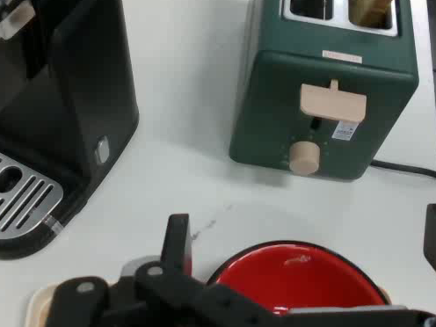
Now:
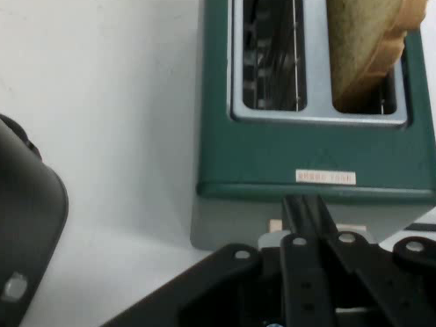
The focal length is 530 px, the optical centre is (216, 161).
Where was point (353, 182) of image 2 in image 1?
[360, 62]
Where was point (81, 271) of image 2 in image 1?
[143, 164]
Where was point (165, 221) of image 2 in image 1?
[209, 141]
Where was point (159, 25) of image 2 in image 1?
[215, 16]
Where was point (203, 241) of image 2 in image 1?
[242, 142]
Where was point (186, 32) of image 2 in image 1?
[235, 23]
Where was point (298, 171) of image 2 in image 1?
[324, 51]
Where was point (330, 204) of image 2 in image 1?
[344, 77]
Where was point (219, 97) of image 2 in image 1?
[274, 7]
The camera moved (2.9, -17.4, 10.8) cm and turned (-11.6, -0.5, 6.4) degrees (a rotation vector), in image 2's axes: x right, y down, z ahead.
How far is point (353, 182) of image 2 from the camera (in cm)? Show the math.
In image 1: (360, 62)
Lens distortion: small
Without the rotation = (360, 62) rotated by (11.6, 0.5, -6.4) degrees = (355, -73)
Disparity in y = -73 − 182 = -255 px
Pixels from centre = -73 − 161 = -234 px
Depth = (focal length × move down − pixels from centre × move ahead) ÷ disparity = (530 × (-17.4) − (-234) × 10.8) ÷ (-255) = (-9222 − (-2527.2)) ÷ (-255) = -6694.8 ÷ (-255) = 26.3 cm
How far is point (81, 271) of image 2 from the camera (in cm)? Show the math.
In image 1: (143, 164)
Lens distortion: small
Without the rotation = (143, 164) rotated by (11.6, 0.5, -6.4) degrees = (141, 64)
Disparity in y = 64 − 271 = -207 px
Pixels from centre = 64 − 161 = -97 px
Depth = (focal length × move down − pixels from centre × move ahead) ÷ disparity = (530 × (-17.4) − (-97) × 10.8) ÷ (-207) = (-9222 − (-1047.6)) ÷ (-207) = -8174.4 ÷ (-207) = 39.5 cm
